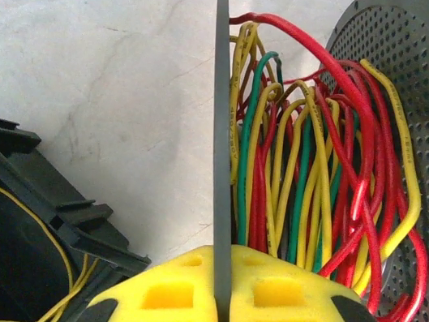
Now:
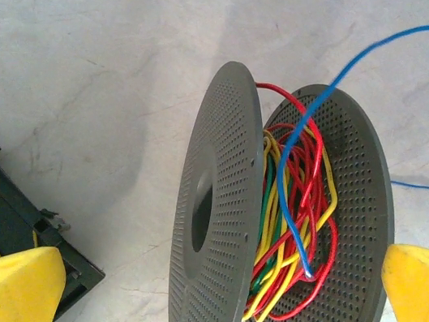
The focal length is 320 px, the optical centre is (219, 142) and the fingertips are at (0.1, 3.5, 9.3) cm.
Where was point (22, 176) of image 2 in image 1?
[65, 164]
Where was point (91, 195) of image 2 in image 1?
[132, 175]
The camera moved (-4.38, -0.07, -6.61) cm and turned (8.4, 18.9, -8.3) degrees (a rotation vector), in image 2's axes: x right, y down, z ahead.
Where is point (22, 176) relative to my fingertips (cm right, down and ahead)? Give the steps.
Match in image 1: (65, 164)
Lens distortion: small
Corrected for the turn = (65, 164) rotated by (-8.4, -18.9, 8.3) degrees = (-108, 186)
Disparity in x = -108 - 22 = -130 px
Pixels from centre = -108 - 219 = -327 px
Depth = (focal length * move right - pixels from centre * move ahead) / disparity = (320 * (-4.38) - (-327) * (-6.61)) / (-130) = (-1401.6 - 2161.47) / (-130) = -3563.07 / (-130) = 27.4 cm
Right of the camera: about -17.2 cm
Down from the camera: about 2.9 cm
From the fingertips = (right, down, depth) - fingertips = (-17.2, 2.9, 27.4) - (0.1, 3.5, 9.3) = (-17.3, -0.6, 18.1) cm
Is that point where the fingertips would close? no
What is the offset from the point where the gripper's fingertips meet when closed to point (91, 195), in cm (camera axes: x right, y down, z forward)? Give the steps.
Match in image 1: (132, 175)
Lens distortion: small
Corrected for the turn = (132, 175) rotated by (-8.4, -18.9, 8.3) degrees = (-11, 209)
Disparity in x = -11 - 91 = -102 px
Pixels from centre = -11 - 219 = -230 px
Depth = (focal length * move right - pixels from centre * move ahead) / disparity = (320 * (-4.38) - (-230) * (-6.61)) / (-102) = (-1401.6 - 1520.3) / (-102) = -2921.9 / (-102) = 28.6 cm
Right of the camera: about -11.6 cm
Down from the camera: about 4.7 cm
From the fingertips = (right, down, depth) - fingertips = (-11.6, 4.7, 28.6) - (0.1, 3.5, 9.3) = (-11.7, 1.2, 19.3) cm
Is that point where the fingertips would close? no
